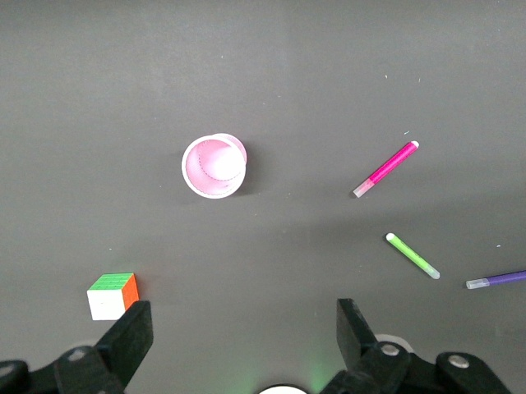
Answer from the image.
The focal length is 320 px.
Prompt: How far in front of the end effector tip, along its axis, is the pink cup?
Response: The pink cup is 15.2 inches ahead.

Prompt: The gripper must shift which way to line up with the pink cup, left or right?
Response: I'd say left.

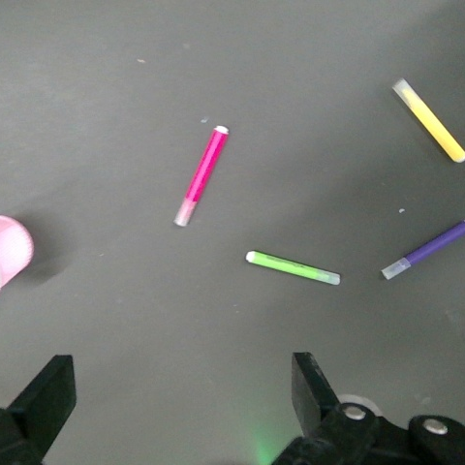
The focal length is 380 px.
Prompt: How far in front of the end effector tip, along its axis, is the pink marker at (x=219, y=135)?
Response: The pink marker is 12.2 inches ahead.

Prompt: The gripper must shift which way to line up with the pink marker, left or right?
Response: I'd say right.

